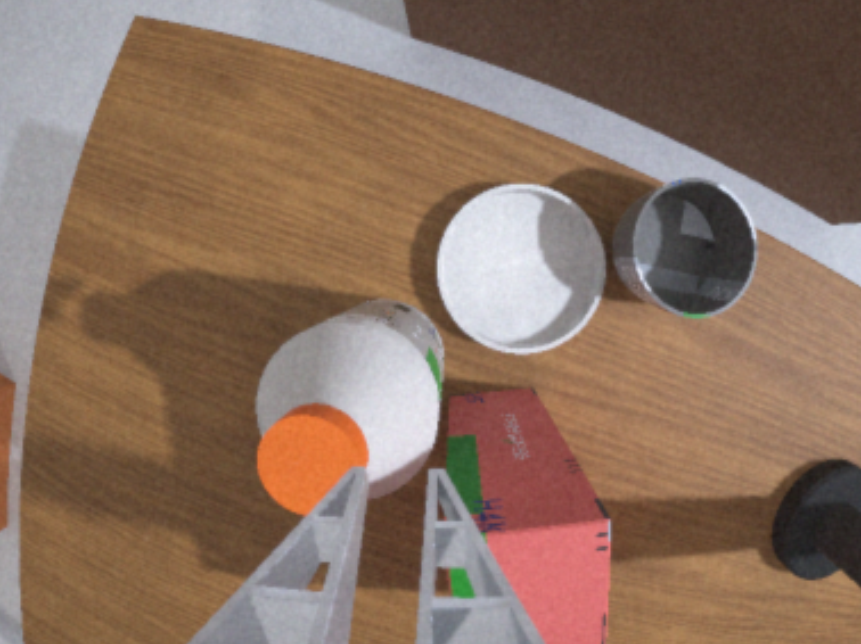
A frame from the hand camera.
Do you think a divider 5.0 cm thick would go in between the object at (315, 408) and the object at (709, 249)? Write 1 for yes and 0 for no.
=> 1
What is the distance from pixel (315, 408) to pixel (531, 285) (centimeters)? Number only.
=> 18.0
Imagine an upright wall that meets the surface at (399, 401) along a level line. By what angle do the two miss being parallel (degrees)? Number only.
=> 32
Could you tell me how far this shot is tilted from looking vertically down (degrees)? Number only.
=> 7
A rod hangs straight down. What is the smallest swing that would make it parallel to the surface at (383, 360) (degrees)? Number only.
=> 32
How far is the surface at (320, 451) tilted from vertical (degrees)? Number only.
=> 90
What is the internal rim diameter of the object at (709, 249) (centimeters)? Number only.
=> 6.7
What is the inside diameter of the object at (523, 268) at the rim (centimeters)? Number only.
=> 8.6
